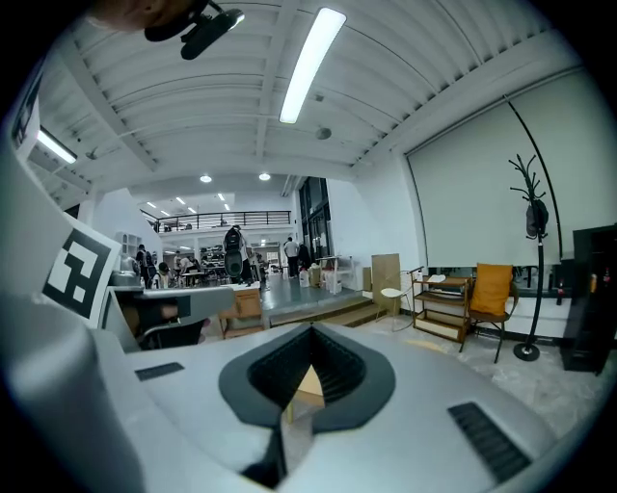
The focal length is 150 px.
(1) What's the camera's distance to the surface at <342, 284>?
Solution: approx. 3.36 m
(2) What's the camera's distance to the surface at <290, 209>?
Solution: approx. 5.78 m
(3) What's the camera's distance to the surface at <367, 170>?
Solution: approx. 2.56 m
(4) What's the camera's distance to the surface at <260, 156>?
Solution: approx. 2.00 m
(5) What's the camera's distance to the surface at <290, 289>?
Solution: approx. 3.66 m
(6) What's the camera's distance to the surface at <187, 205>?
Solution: approx. 4.76 m
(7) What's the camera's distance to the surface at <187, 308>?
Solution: approx. 0.10 m
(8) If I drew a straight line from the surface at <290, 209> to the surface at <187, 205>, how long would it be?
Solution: approx. 4.37 m
